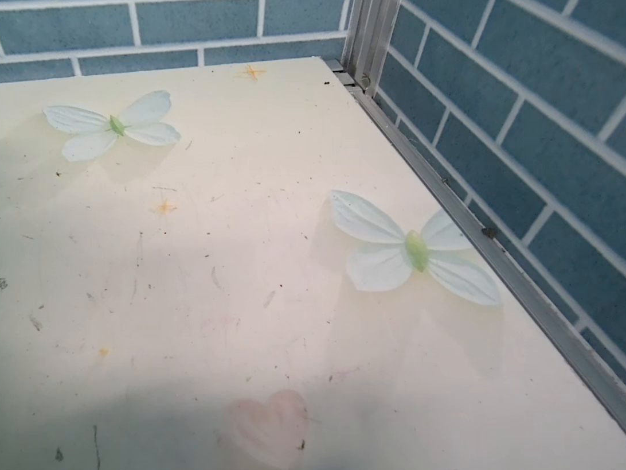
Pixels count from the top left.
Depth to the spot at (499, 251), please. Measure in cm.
32.2 centimeters
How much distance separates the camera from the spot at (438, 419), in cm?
18.3 centimeters
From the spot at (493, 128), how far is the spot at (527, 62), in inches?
1.8 inches
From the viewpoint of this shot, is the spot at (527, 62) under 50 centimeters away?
Yes
